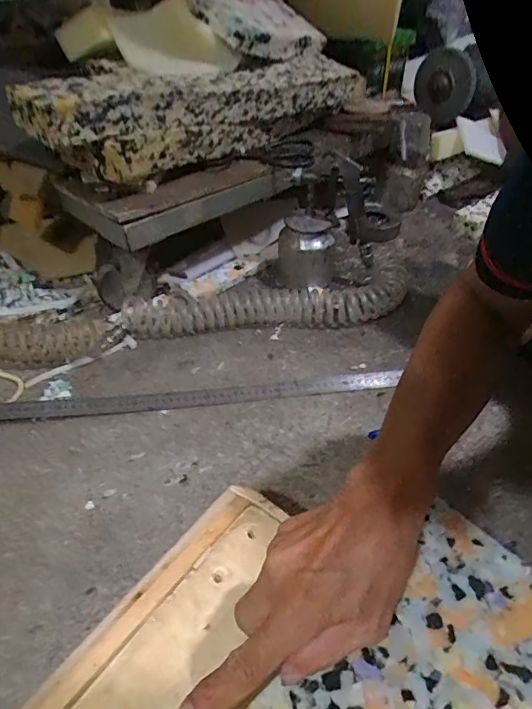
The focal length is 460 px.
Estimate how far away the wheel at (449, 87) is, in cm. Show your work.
Edges: (445, 46), (445, 126)
True size ≈ 20.7 cm
Apparent size = 126 - 46 = 80 px
Distance = focal length × true size / apparent size = 460 × 20.7 / 80 = 119.0 cm
